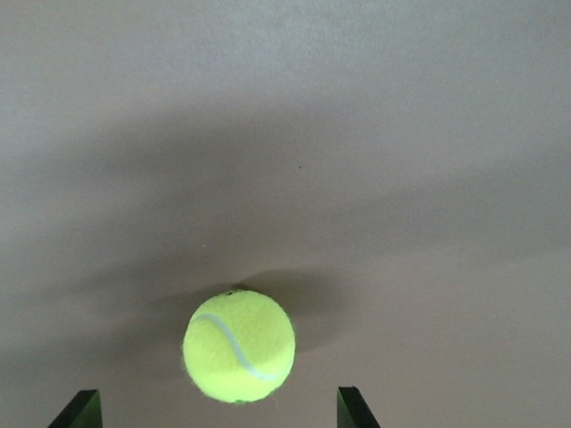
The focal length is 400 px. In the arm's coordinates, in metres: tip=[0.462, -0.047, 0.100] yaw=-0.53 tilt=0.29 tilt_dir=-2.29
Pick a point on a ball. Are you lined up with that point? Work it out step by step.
Ball: pixel (237, 347)
Spot straight below the gripper: (233, 300)
Error right in the image: about 0.004 m
Error up in the image: about -0.016 m
Image right, in the arm's axes = (cos(yaw), sin(yaw)) = (cos(-0.53), sin(-0.53)) = (0.863, -0.506)
Image up, in the arm's axes = (-sin(yaw), cos(yaw)) = (0.506, 0.863)
Move = error right * image right + error up * image up = 0.004 * (0.863, -0.506) + (-0.016) * (0.506, 0.863) = (-0.005, -0.016) m
Goal = tip + move = (0.462, -0.047) + (-0.005, -0.016) = (0.457, -0.063) m
Length of the move = sqrt((-0.005)^2 + (-0.016)^2) = 0.017 m
Lined up (within 0.02 m)? 0.017 < 0.02, so yes
